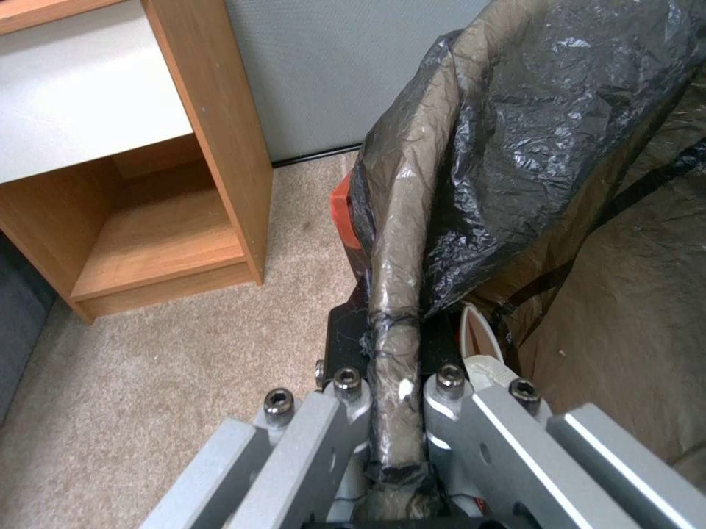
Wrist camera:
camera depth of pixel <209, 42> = 629 mm
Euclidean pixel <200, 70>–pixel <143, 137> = 121 mm
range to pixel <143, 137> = 556 mm
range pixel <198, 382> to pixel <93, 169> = 488 mm
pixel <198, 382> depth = 653 mm
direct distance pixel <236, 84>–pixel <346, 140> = 302 mm
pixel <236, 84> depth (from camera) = 742 mm
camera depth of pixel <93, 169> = 823 mm
